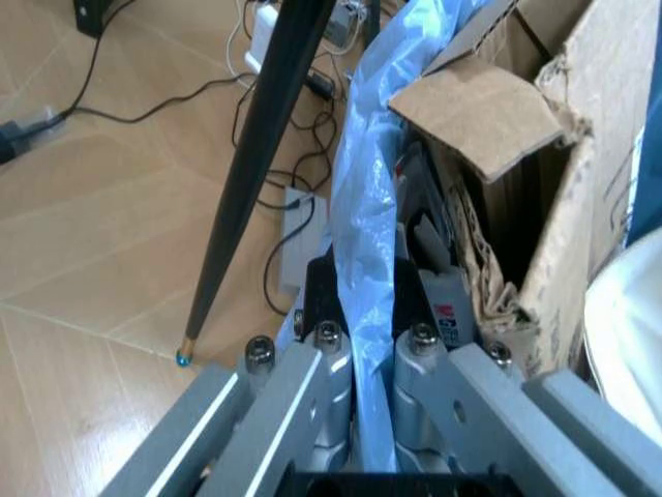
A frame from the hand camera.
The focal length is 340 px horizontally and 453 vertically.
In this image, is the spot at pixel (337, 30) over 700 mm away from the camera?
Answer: yes
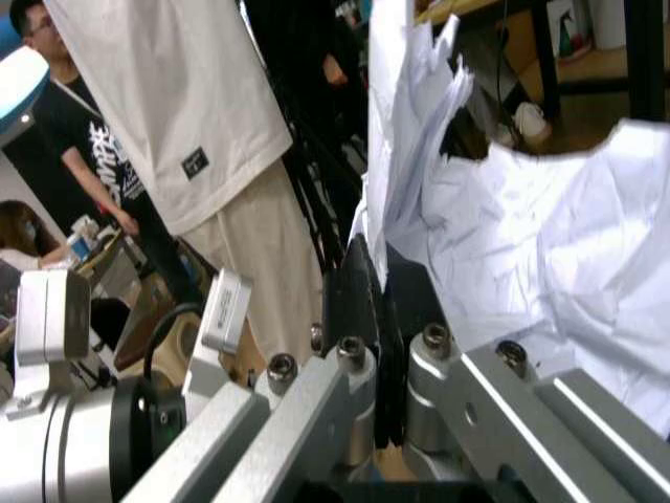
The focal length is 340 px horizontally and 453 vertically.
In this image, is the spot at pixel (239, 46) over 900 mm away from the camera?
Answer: no
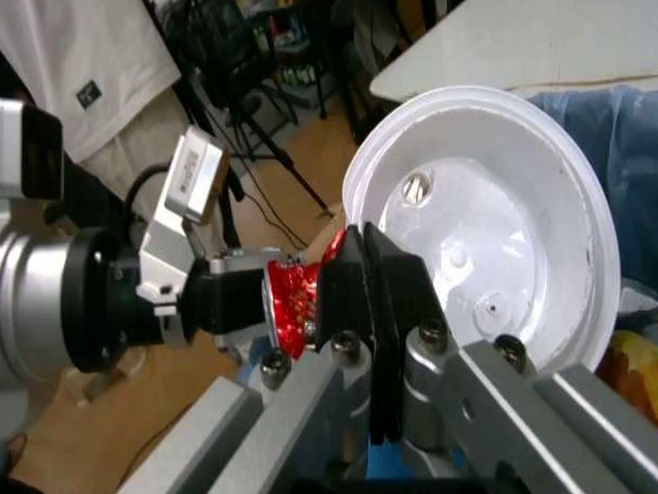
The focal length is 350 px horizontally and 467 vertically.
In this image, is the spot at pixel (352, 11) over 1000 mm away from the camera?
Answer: yes
